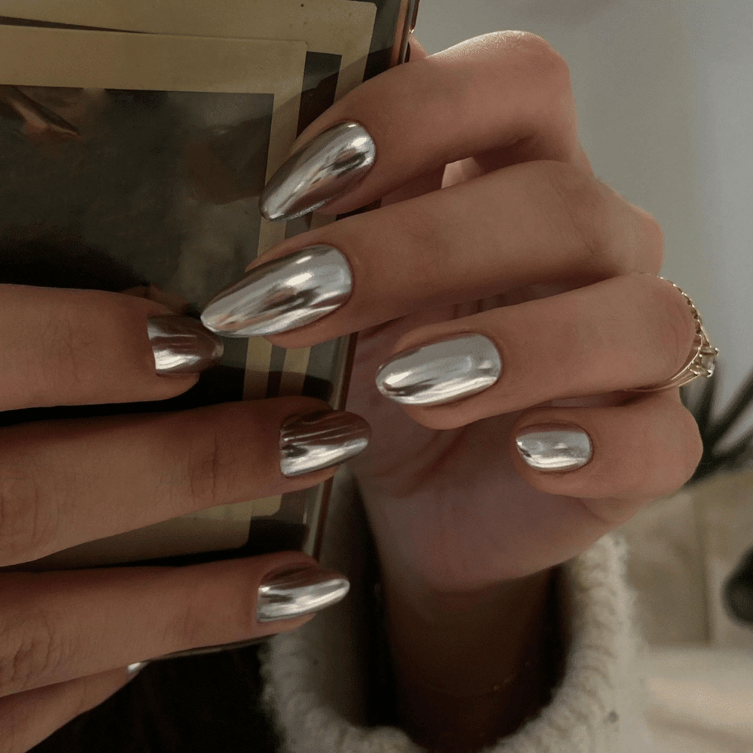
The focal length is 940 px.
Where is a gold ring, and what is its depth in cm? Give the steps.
Pixel: (695, 359)
Edges: (680, 386), (689, 296)
Apparent span = √((689 - 680)² + (386 - 296)²) = 90 px
Real span ≈ 1.3 cm
Distance from the camera = focal length · real span / apparent span = 940 · 1.3 / 90 = 13.6 cm
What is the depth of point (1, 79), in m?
0.099
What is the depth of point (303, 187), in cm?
11.3
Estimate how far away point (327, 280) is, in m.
0.114
